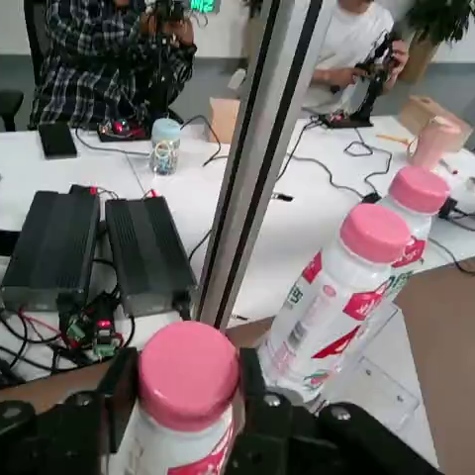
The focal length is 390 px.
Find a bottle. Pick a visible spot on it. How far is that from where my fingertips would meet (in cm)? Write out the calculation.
Where the fingertips would meet: pixel (189, 367), depth ≈ 15.6 cm
Bottle: pixel (342, 284), depth ≈ 25.3 cm
Forward = object depth - fingertip depth = 25.3 - 15.6 = 9.7 cm
Right of the fingertips ≈ 9.6 cm
Down from the fingertips ≈ -2.3 cm
Total distance = √(forward² + right² + down²) = √(9.7² + 9.6² + (-2.3)²) = 13.8 cm
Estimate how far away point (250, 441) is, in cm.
8.3
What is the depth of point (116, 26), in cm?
128.9
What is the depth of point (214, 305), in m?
0.502
